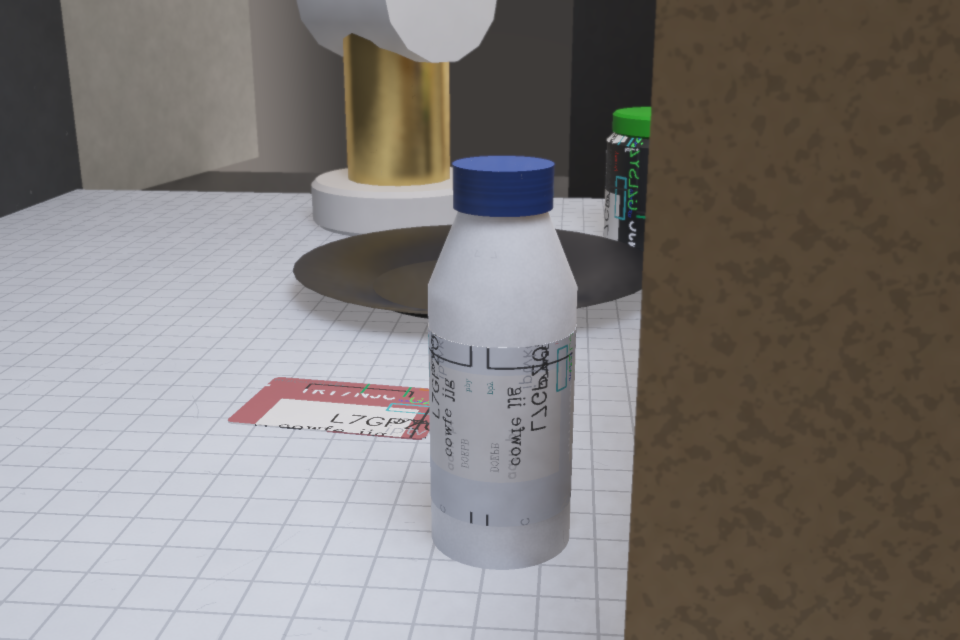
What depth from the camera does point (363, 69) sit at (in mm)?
739

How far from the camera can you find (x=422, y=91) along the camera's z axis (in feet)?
2.438

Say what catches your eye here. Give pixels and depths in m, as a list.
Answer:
- bottle (501, 370): 0.290 m

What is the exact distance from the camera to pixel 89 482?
1.201ft

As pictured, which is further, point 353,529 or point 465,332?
point 353,529

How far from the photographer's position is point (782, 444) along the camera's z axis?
0.512 ft

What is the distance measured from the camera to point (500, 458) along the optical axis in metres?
0.298

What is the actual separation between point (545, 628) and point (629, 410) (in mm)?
164

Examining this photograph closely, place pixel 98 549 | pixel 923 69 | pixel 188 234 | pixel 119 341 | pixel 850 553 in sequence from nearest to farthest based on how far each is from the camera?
pixel 923 69 → pixel 850 553 → pixel 98 549 → pixel 119 341 → pixel 188 234

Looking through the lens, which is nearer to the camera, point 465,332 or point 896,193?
point 896,193

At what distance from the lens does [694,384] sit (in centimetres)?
15.6

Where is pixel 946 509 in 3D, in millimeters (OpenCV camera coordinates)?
(72, 29, 154)

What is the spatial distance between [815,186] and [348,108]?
2.144ft

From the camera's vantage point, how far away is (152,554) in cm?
31.8

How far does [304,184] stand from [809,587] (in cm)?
472.3

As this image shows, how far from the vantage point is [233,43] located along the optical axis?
5.247 m

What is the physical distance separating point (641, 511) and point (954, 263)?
0.200ft

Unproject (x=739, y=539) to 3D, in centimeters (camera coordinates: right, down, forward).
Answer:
(4.2, 3.6, 16.2)
